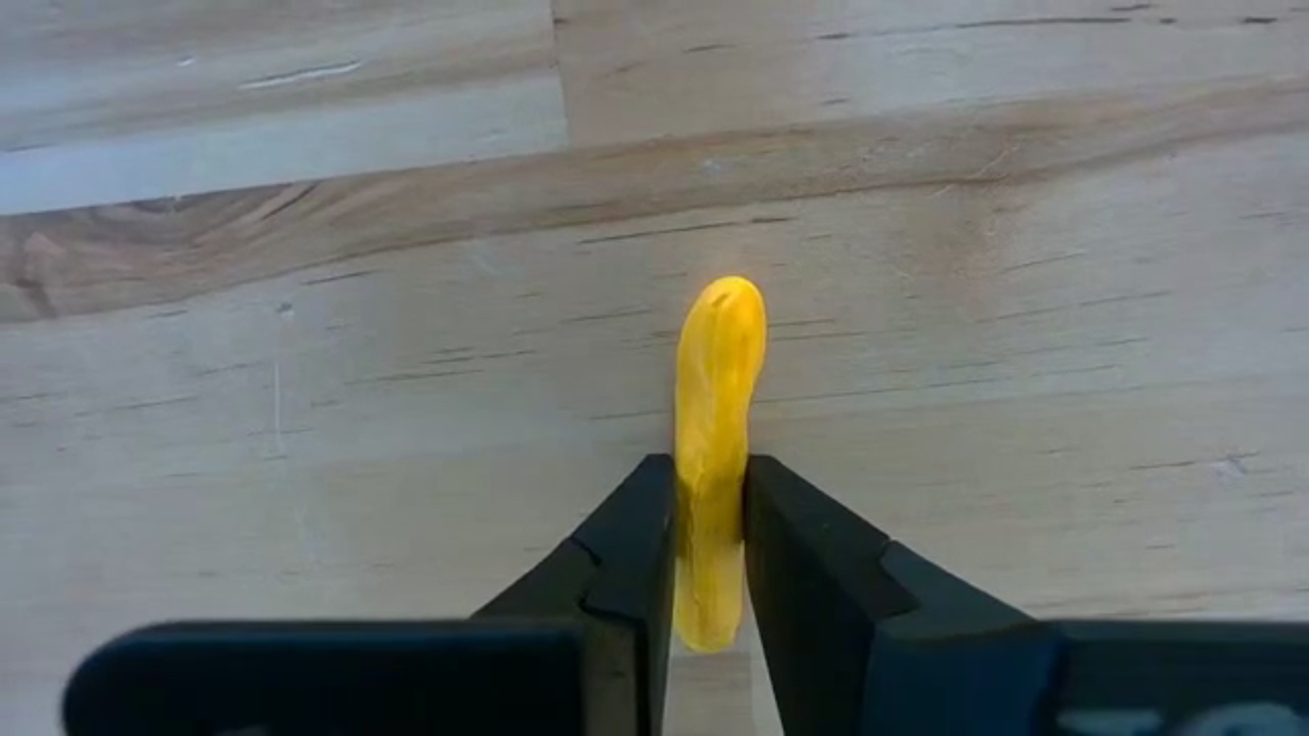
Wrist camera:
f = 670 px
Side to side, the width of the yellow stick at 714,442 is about 1.1 cm.
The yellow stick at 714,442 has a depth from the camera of 9.8 cm.
